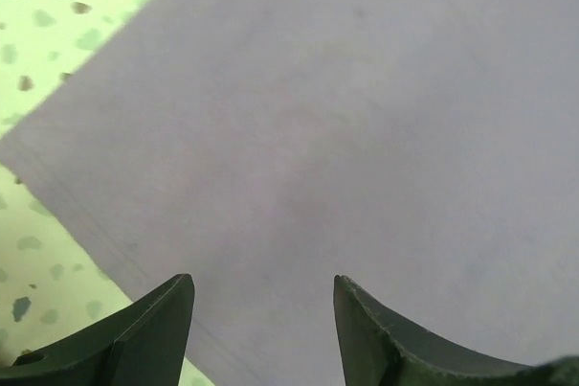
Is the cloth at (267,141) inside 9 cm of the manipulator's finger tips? no
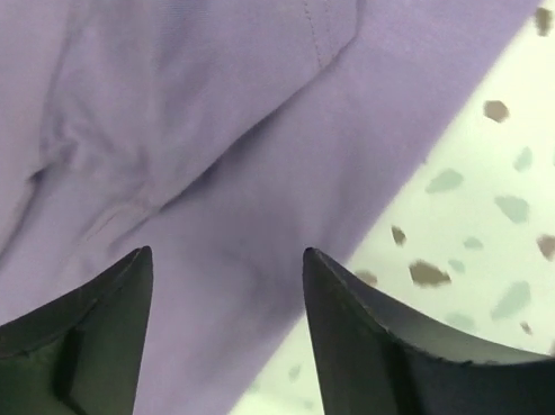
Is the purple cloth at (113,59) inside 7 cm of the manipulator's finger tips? no
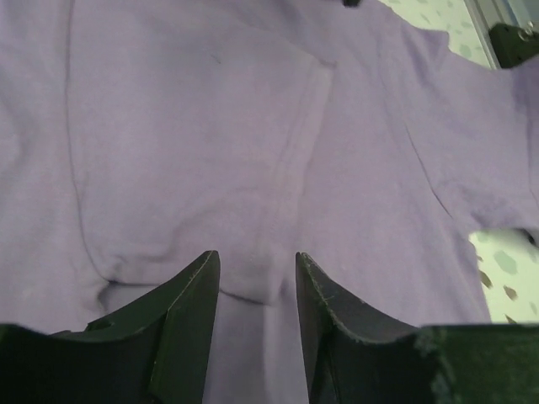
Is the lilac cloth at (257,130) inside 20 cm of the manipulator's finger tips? yes
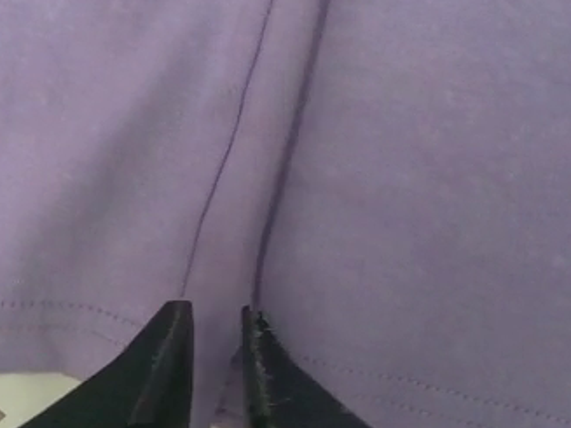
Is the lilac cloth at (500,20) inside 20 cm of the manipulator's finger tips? yes
